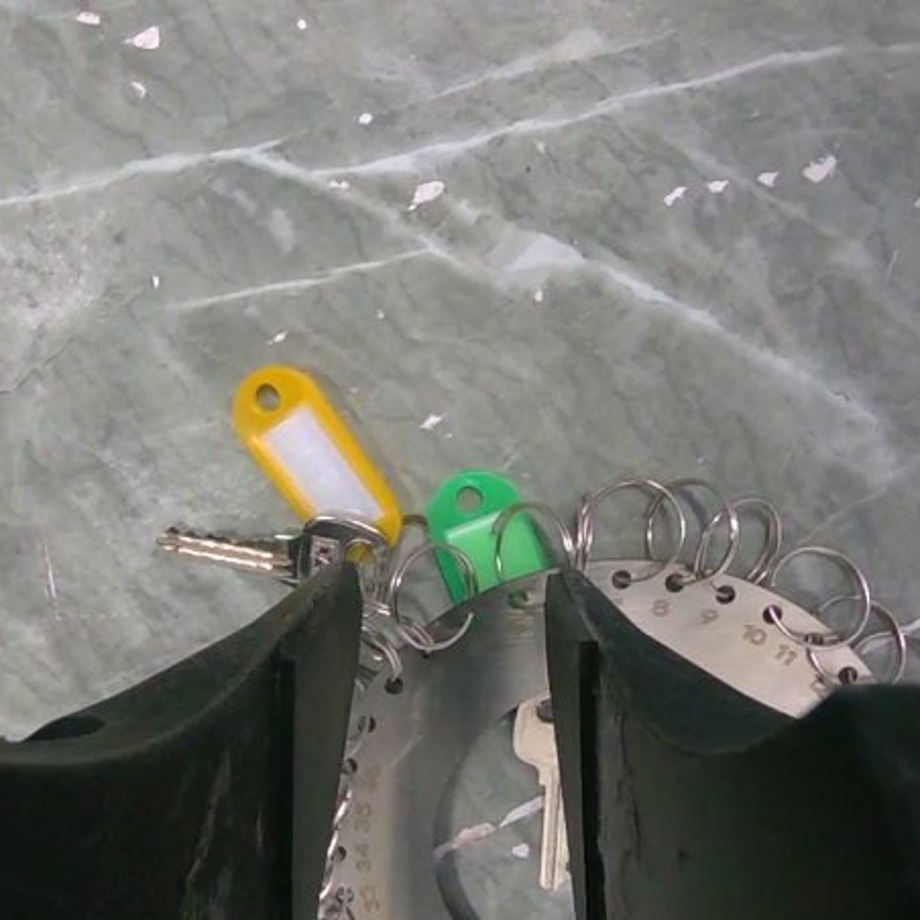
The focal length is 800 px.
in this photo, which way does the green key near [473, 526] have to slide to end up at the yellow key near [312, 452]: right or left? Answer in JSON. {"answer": "left"}
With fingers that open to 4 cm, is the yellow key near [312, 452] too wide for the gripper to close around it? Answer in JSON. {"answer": false}
